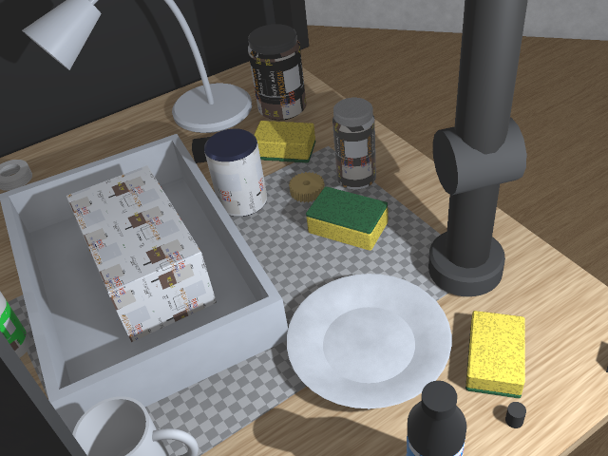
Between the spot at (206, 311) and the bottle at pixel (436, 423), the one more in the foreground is the bottle at pixel (436, 423).
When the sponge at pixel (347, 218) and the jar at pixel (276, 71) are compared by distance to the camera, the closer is the sponge.
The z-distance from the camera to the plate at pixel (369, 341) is seven hundred sixty-five millimetres.
